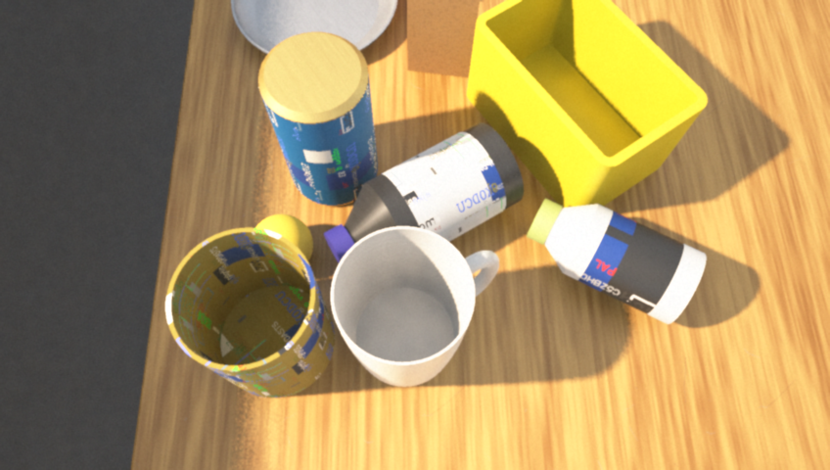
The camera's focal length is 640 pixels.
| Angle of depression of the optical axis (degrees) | 68° |
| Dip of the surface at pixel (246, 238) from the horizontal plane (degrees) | 90° |
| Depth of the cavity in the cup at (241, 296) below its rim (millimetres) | 95 mm |
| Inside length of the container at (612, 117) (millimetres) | 131 mm |
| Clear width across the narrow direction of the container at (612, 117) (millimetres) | 80 mm |
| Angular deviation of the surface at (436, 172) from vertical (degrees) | 85° |
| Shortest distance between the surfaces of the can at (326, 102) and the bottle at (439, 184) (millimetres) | 8 mm |
